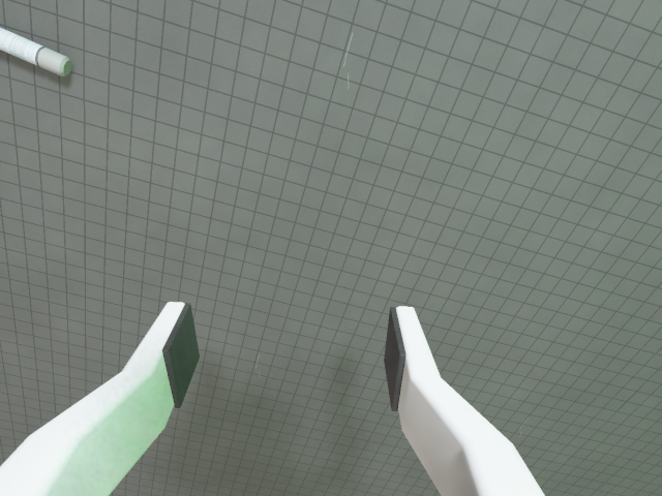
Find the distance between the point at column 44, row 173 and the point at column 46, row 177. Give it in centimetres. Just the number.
0.2
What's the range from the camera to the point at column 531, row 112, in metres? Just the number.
0.179
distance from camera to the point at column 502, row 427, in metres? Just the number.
0.285
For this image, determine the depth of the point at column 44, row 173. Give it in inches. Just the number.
7.8
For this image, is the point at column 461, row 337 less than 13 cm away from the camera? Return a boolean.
false
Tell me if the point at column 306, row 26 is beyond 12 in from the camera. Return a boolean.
false
